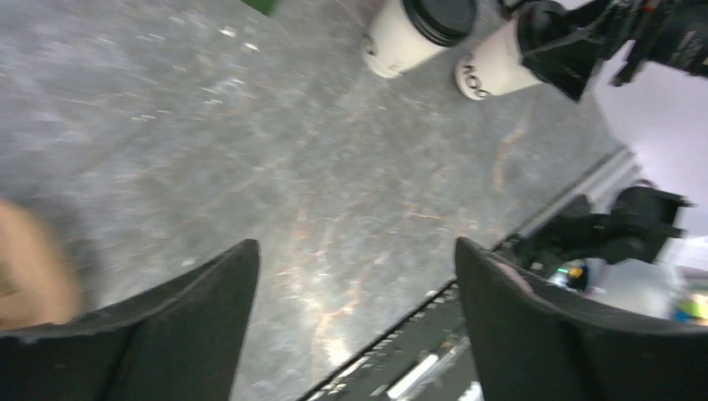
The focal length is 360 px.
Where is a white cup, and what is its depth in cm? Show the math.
Pixel: (493, 74)
Opposite edges: (482, 42), (503, 93)
Size in the image = √((503 − 482)² + (93 − 42)²) = 55 px
True size ≈ 6.6 cm
Depth = focal length × true size / size in the image = 360 × 6.6 / 55 = 43.2 cm
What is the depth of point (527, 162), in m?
0.54
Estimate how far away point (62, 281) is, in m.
0.22
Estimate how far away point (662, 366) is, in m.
0.05
